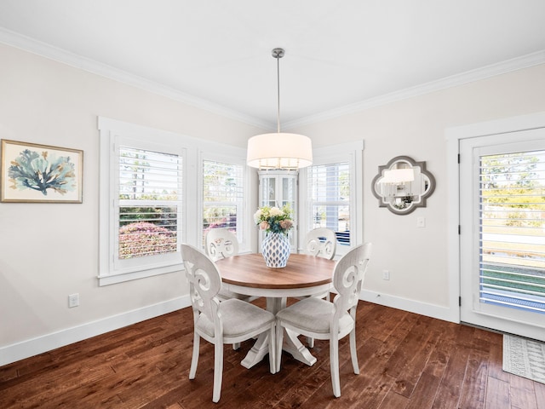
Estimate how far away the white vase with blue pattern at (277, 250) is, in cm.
238.1
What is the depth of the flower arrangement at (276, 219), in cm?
235.4
